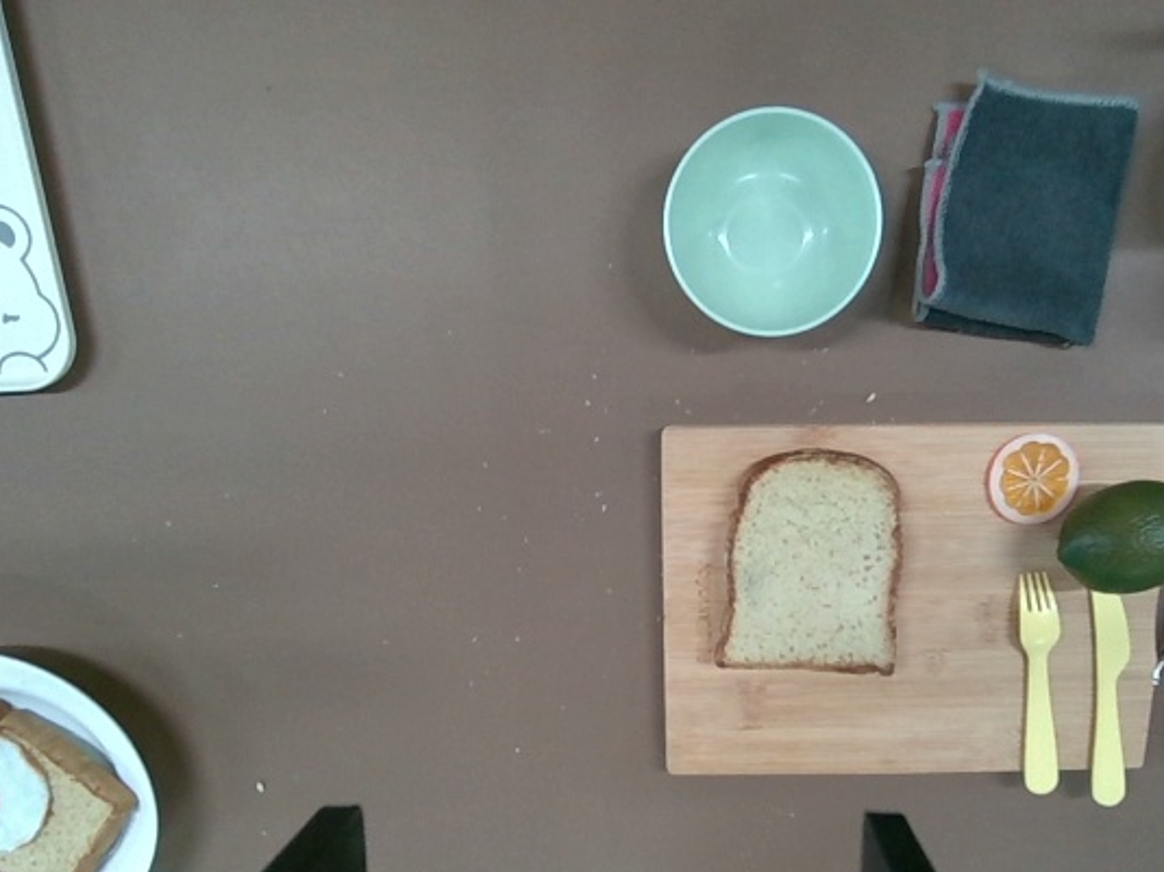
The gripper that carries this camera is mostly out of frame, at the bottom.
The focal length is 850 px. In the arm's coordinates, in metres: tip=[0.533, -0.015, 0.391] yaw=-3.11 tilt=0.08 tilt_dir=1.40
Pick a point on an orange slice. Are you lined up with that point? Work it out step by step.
Orange slice: pixel (1032, 477)
Going straight down, the gripper lands at: (664, 501)
Offset right in the image ≈ 0.231 m
Offset up in the image ≈ 0.013 m
Image right, in the arm's axes = (cos(yaw), sin(yaw)) = (cos(-3.11), sin(-3.11)) = (-1.000, -0.032)
Image up, in the arm's axes = (-sin(yaw), cos(yaw)) = (0.032, -1.000)
Move = offset right * image right + offset up * image up = 0.231 * (-1.000, -0.032) + 0.013 * (0.032, -1.000) = (-0.231, -0.020) m
Goal = tip + move = (0.533, -0.015) + (-0.231, -0.020) = (0.302, -0.035) m
Distance to move = sqrt((-0.231)^2 + (-0.020)^2) = 0.232 m
Lined up (within 0.02 m)? 0.232 >= 0.02, so no
